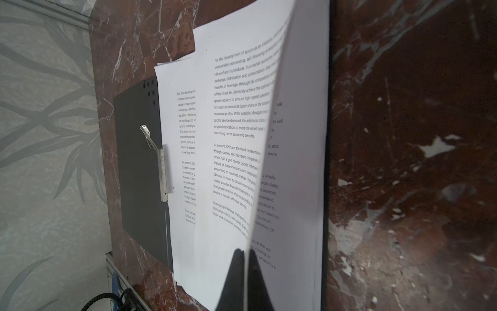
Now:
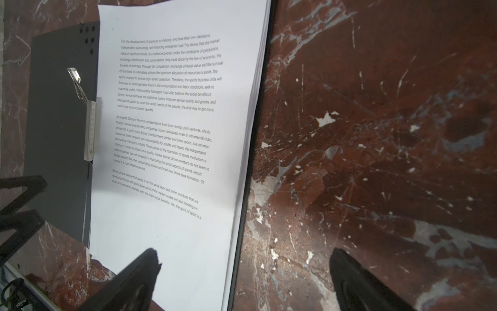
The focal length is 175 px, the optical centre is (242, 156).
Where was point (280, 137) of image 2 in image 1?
[364, 172]
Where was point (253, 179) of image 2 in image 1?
[332, 223]
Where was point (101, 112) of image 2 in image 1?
[168, 158]
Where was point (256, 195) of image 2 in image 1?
[339, 241]
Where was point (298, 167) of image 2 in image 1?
[397, 211]
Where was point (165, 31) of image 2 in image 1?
[212, 72]
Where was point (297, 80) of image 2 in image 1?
[379, 99]
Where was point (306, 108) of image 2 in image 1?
[400, 134]
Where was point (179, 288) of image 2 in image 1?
out of view
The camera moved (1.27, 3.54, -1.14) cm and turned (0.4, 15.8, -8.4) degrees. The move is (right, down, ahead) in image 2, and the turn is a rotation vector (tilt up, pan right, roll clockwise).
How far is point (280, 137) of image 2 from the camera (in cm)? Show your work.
Same point in image 1: (364, 172)
Lens distortion: small
Corrected for the turn = (364, 172) rotated by (-0.4, -15.8, 8.4) degrees = (300, 183)
Disparity in y = 183 − 137 = 46 px
Pixels from centre = 183 − 156 = 27 px
Depth = (focal length × move down − pixels from centre × move ahead) / disparity = (175 × 3.54 − 27 × (-1.14)) / 46 = (619.5 − (-30.78)) / 46 = 650.28 / 46 = 14.1 cm
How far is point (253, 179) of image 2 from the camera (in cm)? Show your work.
Same point in image 1: (332, 223)
Lens distortion: small
Corrected for the turn = (332, 223) rotated by (-0.4, -15.8, 8.4) degrees = (268, 227)
Disparity in y = 227 − 179 = 48 px
Pixels from centre = 227 − 156 = 71 px
Depth = (focal length × move down − pixels from centre × move ahead) / disparity = (175 × 3.54 − 71 × (-1.14)) / 48 = (619.5 − (-80.94)) / 48 = 700.44 / 48 = 14.6 cm
